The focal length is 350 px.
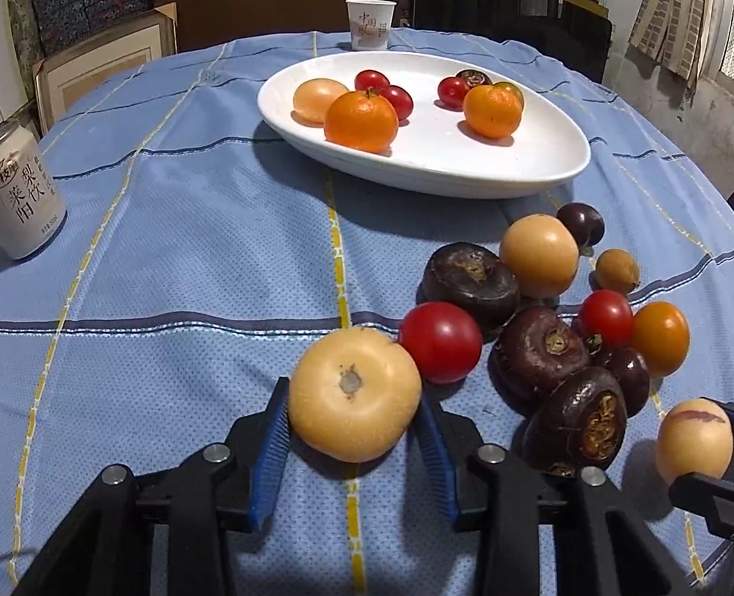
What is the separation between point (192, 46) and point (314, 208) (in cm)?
127.1

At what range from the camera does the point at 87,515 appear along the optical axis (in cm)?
4.6

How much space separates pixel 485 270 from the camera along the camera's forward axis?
0.14 metres

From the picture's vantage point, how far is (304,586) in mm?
84

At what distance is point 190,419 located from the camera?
0.12 m

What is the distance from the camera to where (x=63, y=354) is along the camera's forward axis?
0.12 m

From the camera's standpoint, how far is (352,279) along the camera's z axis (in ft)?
0.52

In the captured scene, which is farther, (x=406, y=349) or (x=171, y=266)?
(x=171, y=266)

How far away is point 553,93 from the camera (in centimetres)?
36.5

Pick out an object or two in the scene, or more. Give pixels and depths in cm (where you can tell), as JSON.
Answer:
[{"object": "pale yellow round fruit", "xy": [355, 395], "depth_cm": 9.9}, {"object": "paper cup", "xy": [369, 24], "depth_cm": 38.7}, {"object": "white oval plate", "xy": [529, 166], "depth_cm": 22.7}, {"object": "drink can", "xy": [14, 195]}]

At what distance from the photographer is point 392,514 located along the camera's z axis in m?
0.10

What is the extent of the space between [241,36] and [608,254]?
1334mm

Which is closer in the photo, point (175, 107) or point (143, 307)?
point (143, 307)

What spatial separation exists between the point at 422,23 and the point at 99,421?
1416 millimetres

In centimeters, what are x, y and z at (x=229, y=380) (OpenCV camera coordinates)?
(-5.4, 3.3, 12.8)

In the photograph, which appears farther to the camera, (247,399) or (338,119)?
(338,119)

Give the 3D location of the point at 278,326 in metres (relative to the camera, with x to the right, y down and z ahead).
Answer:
(-0.037, 0.012, 0.145)

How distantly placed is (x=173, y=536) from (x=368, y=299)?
121mm
